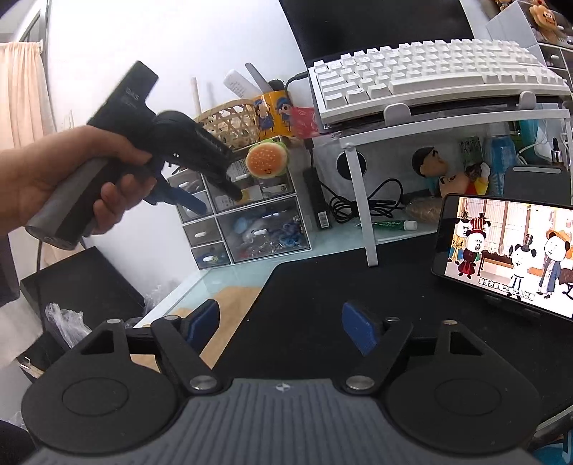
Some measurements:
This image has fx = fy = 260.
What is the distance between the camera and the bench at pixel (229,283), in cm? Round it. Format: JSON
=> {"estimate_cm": 40}
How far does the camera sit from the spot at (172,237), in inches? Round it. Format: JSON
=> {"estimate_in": 27}
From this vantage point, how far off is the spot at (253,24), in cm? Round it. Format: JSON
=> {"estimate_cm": 44}
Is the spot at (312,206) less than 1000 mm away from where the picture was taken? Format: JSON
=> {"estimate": true}
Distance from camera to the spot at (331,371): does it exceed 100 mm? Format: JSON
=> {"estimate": true}
